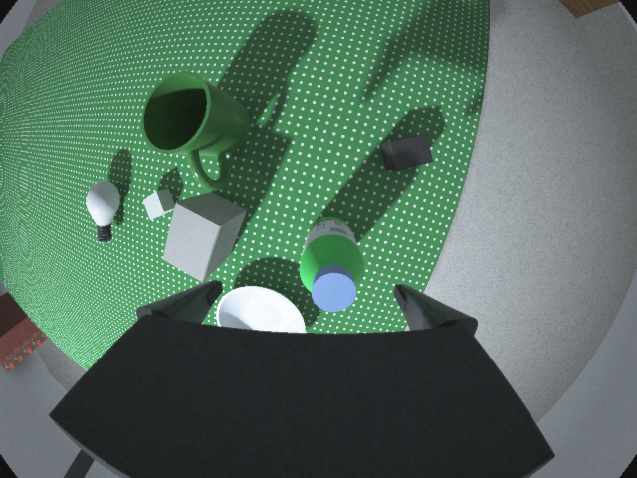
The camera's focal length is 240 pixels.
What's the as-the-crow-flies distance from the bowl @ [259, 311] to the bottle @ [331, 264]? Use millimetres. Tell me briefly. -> Estimated: 176mm.
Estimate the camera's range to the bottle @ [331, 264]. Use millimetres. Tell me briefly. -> Maybe 166mm.
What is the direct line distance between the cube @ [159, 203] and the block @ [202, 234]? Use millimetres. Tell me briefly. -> About 101mm apart.
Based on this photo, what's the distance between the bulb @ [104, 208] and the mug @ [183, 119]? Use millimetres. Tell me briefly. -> That's roughly 165mm.
